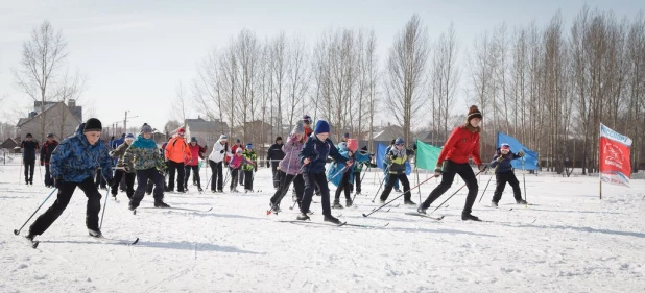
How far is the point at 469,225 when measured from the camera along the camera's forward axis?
686 cm

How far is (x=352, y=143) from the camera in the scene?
417 inches

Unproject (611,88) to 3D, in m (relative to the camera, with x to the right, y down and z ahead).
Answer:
(21.59, -4.37, 32.31)

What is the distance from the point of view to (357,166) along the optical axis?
13.3 metres

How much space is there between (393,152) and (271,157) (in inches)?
161

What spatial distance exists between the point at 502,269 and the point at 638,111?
124ft

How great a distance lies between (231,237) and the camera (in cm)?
578

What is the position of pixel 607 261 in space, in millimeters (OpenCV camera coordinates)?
(2994, 1204, 4531)

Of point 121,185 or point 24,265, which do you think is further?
point 121,185

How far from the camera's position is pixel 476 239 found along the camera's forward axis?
18.4 ft

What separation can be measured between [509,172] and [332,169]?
4318 mm

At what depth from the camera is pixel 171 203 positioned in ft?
33.2

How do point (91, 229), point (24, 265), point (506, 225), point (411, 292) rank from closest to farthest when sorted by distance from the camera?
point (411, 292), point (24, 265), point (91, 229), point (506, 225)

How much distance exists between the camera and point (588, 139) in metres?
32.6

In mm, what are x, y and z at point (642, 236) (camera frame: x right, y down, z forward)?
(4657, 1307, 6289)

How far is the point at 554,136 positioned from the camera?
3403cm

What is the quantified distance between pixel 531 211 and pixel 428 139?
217 ft

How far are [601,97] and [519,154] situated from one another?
1057 inches

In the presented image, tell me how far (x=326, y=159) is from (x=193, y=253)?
120 inches

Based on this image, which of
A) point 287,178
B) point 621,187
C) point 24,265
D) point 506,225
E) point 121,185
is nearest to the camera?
point 24,265

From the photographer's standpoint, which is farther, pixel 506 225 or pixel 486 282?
pixel 506 225

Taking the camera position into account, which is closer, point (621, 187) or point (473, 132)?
point (473, 132)

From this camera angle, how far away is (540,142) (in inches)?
1377
